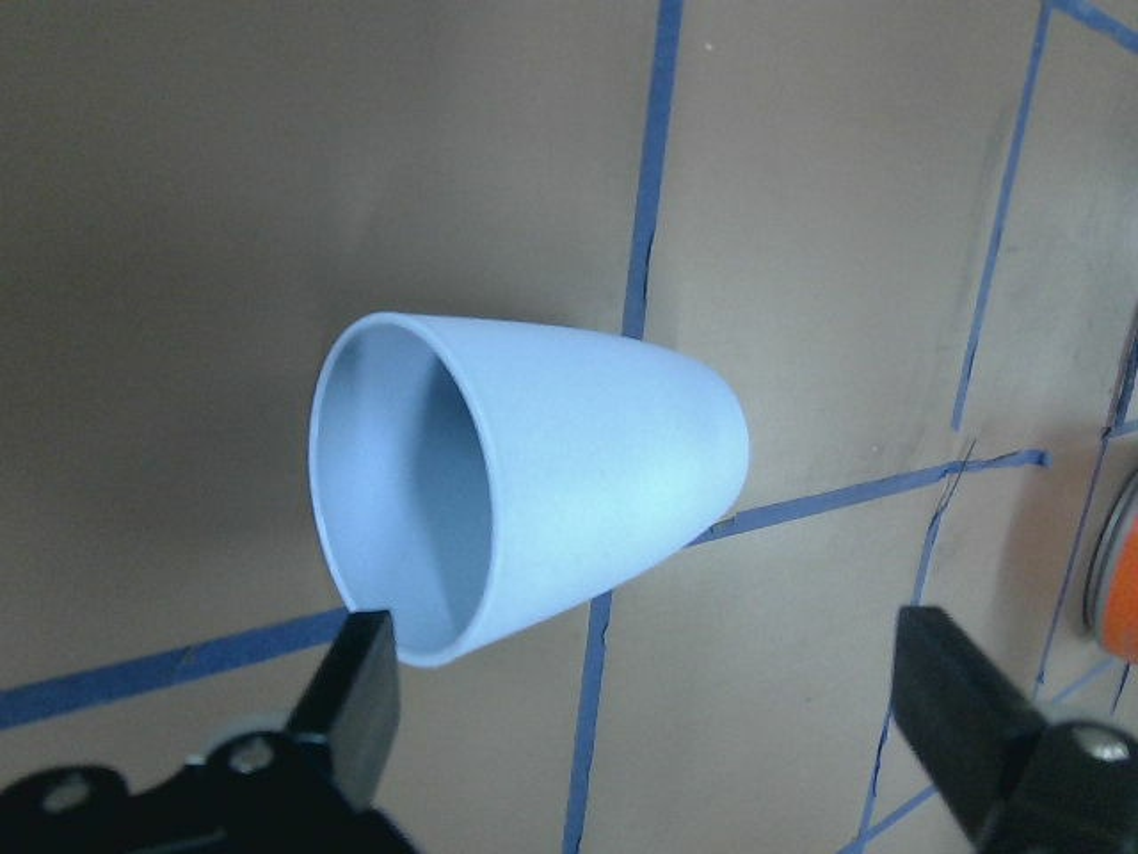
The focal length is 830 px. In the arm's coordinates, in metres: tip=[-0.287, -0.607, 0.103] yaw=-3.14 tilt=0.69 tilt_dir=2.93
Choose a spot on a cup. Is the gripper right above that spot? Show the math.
Cup: pixel (504, 467)
Spot straight below the gripper: (551, 566)
Gap right in the image ≈ -0.010 m
Gap up in the image ≈ 0.026 m
Image right, in the arm's axes = (cos(yaw), sin(yaw)) = (cos(-3.14), sin(-3.14)) = (-1.000, -0.002)
Image up, in the arm's axes = (-sin(yaw), cos(yaw)) = (0.002, -1.000)
Move = gap right × image right + gap up × image up = -0.010 × (-1.000, -0.002) + 0.026 × (0.002, -1.000) = (0.010, -0.026) m
New position = tip + move = (-0.287, -0.607) + (0.010, -0.026) = (-0.277, -0.633) m
Length of the move = √(0.010² + (-0.026)²) = 0.028 m
Lined up (within 0.02 m)? 0.028 ≥ 0.02, so no
